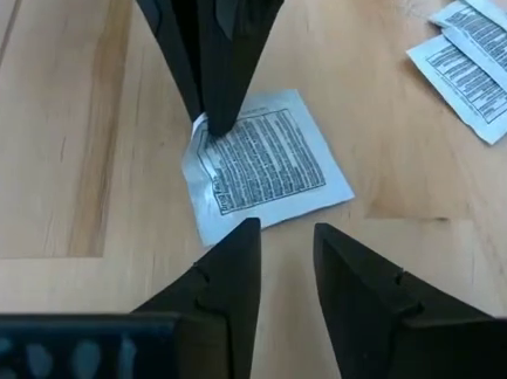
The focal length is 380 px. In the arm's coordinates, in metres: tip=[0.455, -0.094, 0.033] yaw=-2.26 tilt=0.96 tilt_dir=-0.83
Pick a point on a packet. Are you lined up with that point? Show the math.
Packet: pixel (261, 165)
Spot straight below the gripper: (274, 255)
Offset right in the image ≈ -0.004 m
Offset up in the image ≈ 0.033 m
Image right, in the arm's axes = (cos(yaw), sin(yaw)) = (cos(-2.26), sin(-2.26)) = (-0.636, -0.772)
Image up, in the arm's axes = (-sin(yaw), cos(yaw)) = (0.772, -0.636)
Move = offset right × image right + offset up × image up = -0.004 × (-0.636, -0.772) + 0.033 × (0.772, -0.636) = (0.028, -0.018) m
Target = tip + move = (0.455, -0.094) + (0.028, -0.018) = (0.483, -0.112) m
Length of the move = √(0.028² + (-0.018)²) = 0.033 m
Lined up (within 0.02 m)? 0.033 ≥ 0.02, so no
